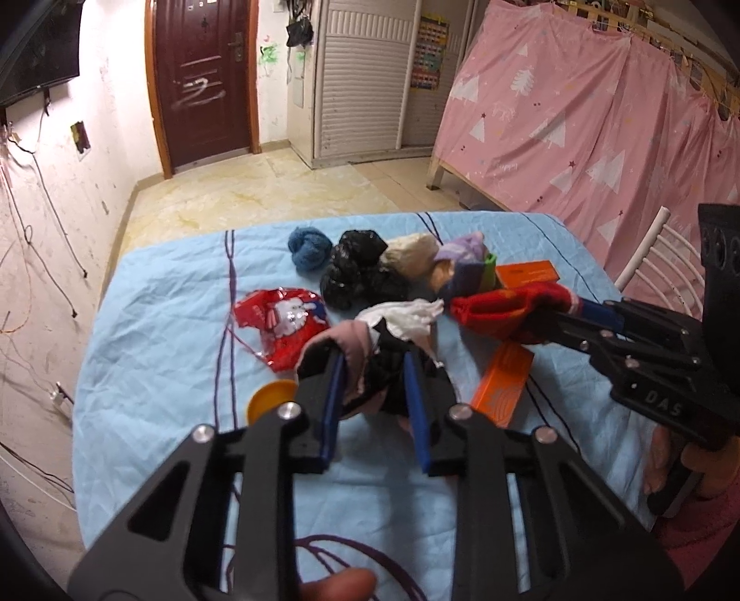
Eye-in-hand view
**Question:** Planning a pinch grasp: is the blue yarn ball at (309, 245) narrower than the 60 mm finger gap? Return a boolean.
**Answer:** true

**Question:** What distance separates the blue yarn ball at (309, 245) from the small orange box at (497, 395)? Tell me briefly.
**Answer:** Roughly 172 mm in a straight line.

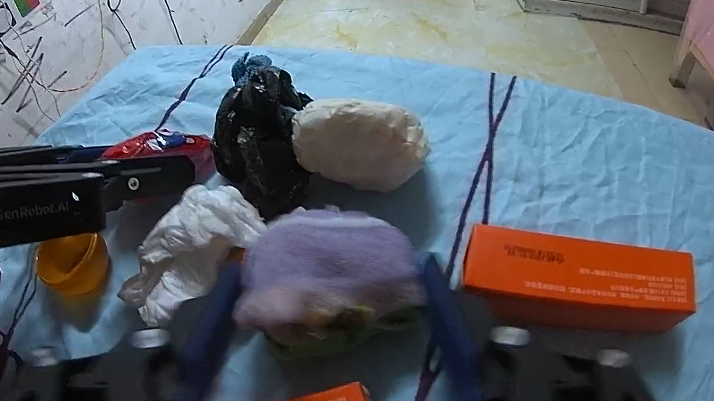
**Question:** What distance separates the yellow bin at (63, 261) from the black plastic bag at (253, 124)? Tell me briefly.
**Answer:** Roughly 127 mm in a straight line.

